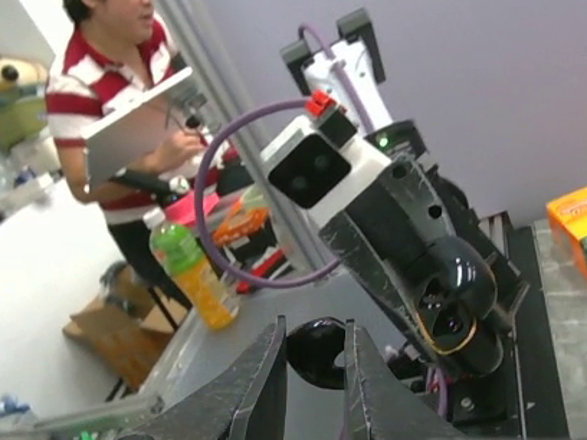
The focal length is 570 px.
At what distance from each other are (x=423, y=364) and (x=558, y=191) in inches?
13.71

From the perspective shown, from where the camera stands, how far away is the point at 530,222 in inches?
32.16

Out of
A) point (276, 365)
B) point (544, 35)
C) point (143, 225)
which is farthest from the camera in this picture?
point (143, 225)

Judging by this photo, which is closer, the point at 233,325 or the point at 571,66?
the point at 571,66

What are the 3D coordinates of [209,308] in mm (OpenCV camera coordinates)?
(-137, 146, 935)

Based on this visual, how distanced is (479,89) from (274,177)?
0.517 meters

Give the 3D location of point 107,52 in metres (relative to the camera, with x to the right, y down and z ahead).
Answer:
(-0.478, -0.429, 1.535)

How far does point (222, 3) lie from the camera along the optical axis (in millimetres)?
795

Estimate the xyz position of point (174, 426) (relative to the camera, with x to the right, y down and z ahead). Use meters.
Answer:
(-0.017, 0.030, 0.081)

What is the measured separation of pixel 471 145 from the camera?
0.791 metres

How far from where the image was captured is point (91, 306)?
2388 millimetres

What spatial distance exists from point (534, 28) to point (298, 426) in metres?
0.565

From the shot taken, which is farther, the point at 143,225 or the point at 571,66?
the point at 143,225

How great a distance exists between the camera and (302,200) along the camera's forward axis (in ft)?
1.130

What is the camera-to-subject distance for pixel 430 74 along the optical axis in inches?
29.97

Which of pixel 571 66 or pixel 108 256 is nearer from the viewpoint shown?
pixel 571 66

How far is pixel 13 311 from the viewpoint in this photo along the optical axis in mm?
2267

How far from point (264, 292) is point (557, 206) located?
0.528 m

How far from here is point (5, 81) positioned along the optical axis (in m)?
2.845

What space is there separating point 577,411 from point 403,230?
297 mm

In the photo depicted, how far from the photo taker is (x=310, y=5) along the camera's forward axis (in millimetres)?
764

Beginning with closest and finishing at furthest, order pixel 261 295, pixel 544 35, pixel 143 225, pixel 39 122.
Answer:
pixel 544 35
pixel 261 295
pixel 143 225
pixel 39 122
